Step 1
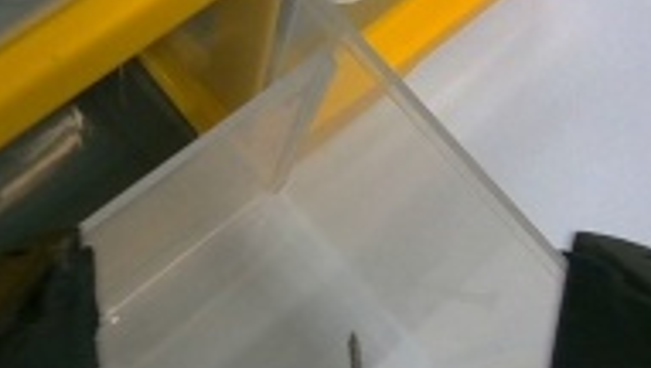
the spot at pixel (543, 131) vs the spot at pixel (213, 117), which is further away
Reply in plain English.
The spot at pixel (543, 131) is deeper.
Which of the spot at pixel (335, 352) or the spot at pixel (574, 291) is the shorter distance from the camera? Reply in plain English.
The spot at pixel (574, 291) is closer to the camera.
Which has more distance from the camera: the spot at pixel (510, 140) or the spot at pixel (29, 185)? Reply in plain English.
Looks like the spot at pixel (510, 140).
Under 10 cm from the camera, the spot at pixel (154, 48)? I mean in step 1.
no
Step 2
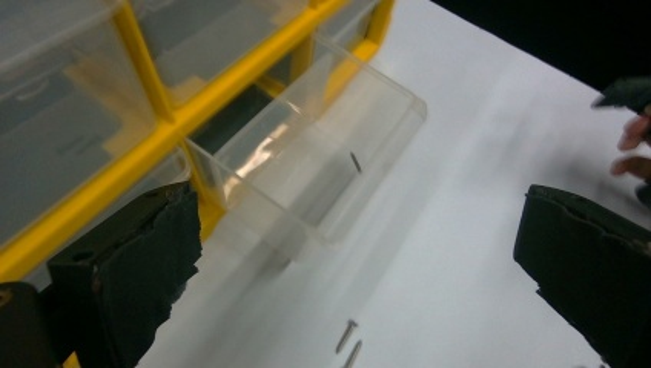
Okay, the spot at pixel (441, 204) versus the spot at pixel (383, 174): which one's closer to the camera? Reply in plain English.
The spot at pixel (383, 174).
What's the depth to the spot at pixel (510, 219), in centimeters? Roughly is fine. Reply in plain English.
31 cm.
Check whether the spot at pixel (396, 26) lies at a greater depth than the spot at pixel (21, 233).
yes
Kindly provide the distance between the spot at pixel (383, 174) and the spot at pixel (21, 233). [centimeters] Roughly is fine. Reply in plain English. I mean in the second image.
I'd say 17 cm.
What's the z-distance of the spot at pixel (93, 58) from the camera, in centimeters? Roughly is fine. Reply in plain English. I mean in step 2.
Approximately 11 cm.
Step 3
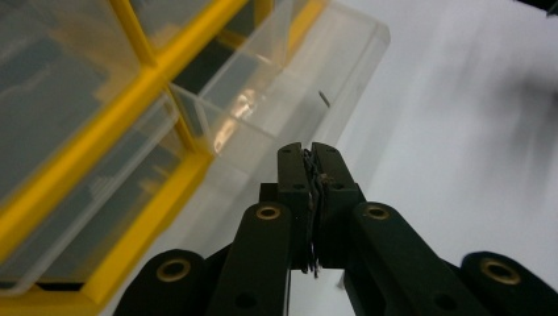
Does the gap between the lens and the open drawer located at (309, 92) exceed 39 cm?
no
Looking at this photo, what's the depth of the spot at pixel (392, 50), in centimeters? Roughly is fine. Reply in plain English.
The depth is 33 cm.
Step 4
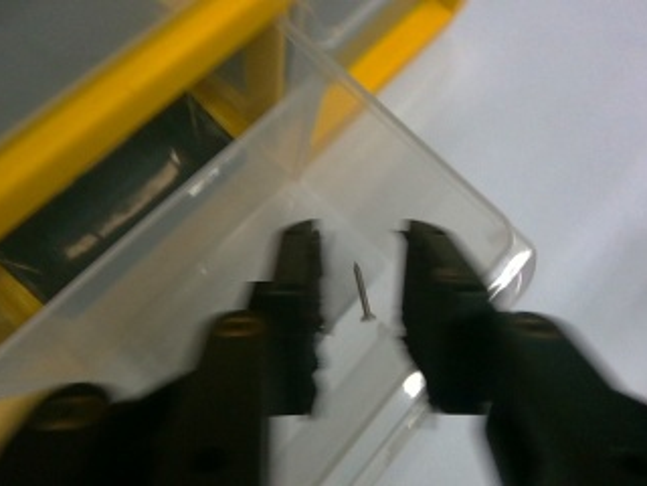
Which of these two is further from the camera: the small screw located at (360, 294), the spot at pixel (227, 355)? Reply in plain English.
The small screw located at (360, 294), by depth.
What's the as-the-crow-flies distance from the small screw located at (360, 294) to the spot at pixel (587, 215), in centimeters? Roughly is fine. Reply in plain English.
It's about 13 cm.
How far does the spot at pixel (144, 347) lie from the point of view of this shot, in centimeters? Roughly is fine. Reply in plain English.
19 cm.
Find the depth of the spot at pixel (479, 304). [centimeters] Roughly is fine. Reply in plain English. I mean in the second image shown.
I'd say 27 cm.
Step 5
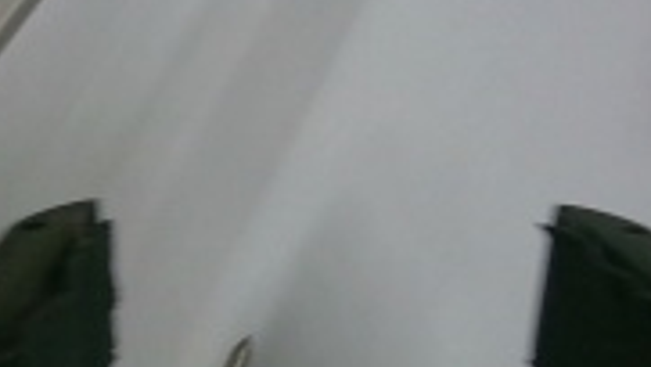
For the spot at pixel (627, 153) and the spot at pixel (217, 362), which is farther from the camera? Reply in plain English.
That's the spot at pixel (627, 153).
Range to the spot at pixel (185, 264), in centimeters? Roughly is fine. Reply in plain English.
I'd say 16 cm.
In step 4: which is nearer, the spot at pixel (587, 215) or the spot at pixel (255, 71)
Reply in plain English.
That would be the spot at pixel (255, 71).
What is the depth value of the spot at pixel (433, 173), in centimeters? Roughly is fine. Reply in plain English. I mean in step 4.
Around 12 cm.
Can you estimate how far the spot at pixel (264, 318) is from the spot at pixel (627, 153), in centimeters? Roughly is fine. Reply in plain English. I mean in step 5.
I'd say 10 cm.
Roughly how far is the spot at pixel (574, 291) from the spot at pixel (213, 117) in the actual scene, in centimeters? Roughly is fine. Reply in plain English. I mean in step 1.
roughly 13 cm
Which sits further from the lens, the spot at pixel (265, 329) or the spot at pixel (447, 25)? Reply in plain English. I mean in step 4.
It's the spot at pixel (447, 25).
